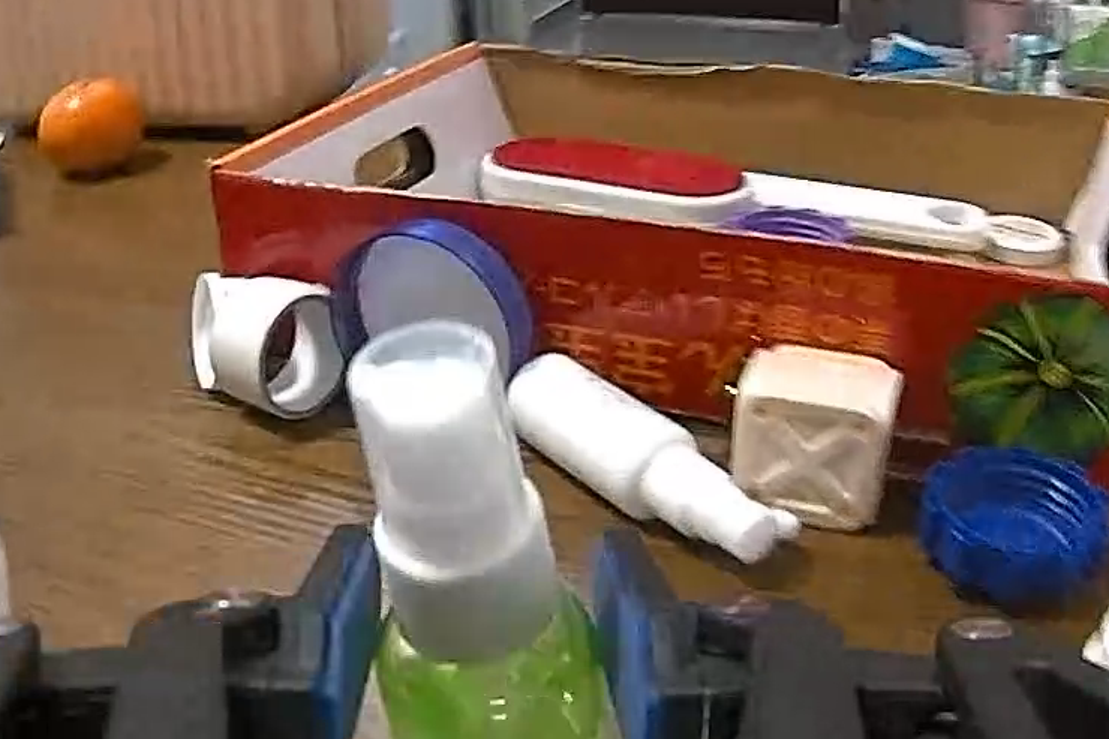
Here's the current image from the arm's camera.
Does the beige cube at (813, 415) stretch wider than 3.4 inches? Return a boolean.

false

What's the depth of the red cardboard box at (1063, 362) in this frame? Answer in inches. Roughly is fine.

Estimated at 11 inches.

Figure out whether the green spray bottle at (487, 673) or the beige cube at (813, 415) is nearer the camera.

Going with the green spray bottle.

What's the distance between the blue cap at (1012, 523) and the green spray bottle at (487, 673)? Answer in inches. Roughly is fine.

Looks like 8 inches.

